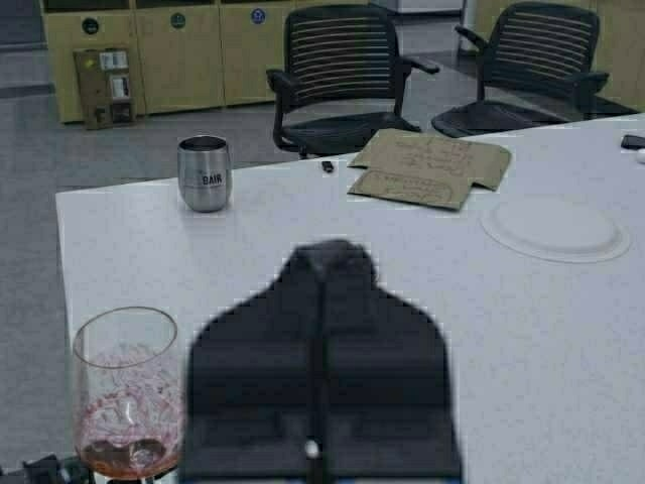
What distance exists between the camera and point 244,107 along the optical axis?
13.166 feet

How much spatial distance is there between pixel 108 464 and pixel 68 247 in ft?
1.957

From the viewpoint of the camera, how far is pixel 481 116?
2266mm

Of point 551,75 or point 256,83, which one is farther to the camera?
point 256,83

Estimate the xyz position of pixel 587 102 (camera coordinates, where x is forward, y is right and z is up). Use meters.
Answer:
(2.132, 0.797, 0.401)

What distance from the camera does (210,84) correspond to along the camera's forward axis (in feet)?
12.495

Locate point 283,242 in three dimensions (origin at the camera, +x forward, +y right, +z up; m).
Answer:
(0.908, -0.088, -0.027)

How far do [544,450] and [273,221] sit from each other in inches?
20.55

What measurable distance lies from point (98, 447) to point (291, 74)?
175.9cm

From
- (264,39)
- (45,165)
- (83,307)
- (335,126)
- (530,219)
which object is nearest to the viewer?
(83,307)

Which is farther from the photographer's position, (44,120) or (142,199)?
(44,120)

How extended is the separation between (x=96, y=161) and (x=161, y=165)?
350mm

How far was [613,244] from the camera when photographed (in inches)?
36.16

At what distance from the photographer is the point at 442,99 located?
3967mm

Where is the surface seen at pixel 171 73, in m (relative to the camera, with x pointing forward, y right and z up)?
(3.714, -1.001, 0.864)

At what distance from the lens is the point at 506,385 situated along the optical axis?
0.656 metres

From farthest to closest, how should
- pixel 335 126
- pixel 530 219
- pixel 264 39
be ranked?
1. pixel 264 39
2. pixel 335 126
3. pixel 530 219

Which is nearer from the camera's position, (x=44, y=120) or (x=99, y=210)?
(x=99, y=210)

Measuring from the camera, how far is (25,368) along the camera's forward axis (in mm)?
1882

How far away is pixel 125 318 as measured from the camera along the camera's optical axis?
41.3 centimetres

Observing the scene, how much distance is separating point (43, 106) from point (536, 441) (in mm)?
4090

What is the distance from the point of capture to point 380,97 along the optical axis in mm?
2144

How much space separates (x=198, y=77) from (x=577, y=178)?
9.946 ft
